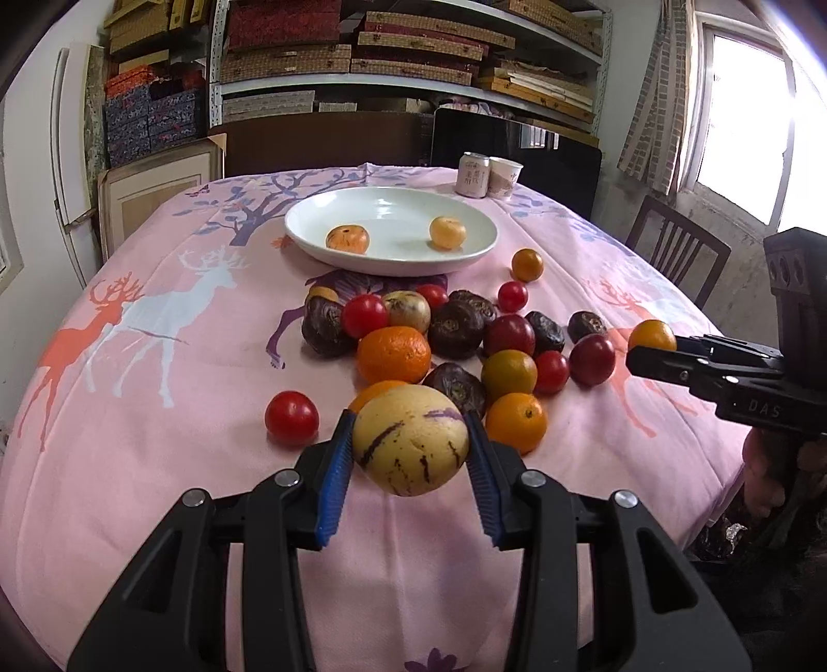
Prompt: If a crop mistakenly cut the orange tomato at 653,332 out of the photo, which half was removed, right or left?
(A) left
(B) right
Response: (B) right

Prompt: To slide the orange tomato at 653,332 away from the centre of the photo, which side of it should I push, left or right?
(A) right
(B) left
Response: (B) left

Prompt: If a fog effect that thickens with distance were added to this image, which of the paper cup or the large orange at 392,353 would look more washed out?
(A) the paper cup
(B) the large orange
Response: (A) the paper cup

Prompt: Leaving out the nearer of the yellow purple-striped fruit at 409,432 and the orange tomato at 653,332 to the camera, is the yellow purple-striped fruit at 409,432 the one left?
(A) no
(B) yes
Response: (A) no

